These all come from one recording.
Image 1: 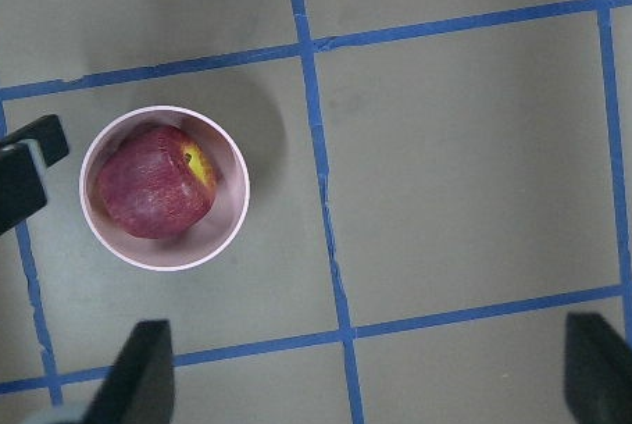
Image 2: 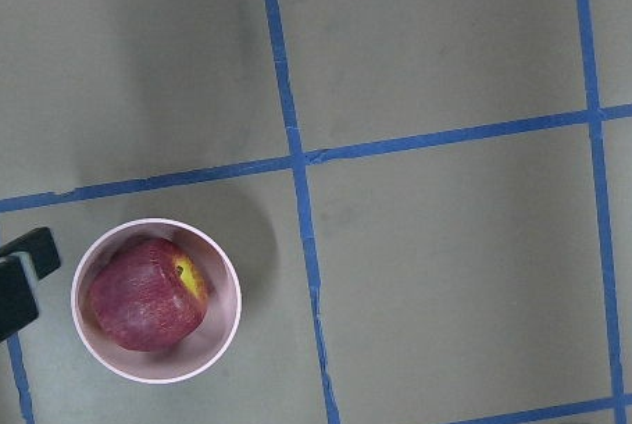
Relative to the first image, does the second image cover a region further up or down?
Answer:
Up
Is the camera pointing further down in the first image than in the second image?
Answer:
Yes
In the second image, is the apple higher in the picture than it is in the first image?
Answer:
No
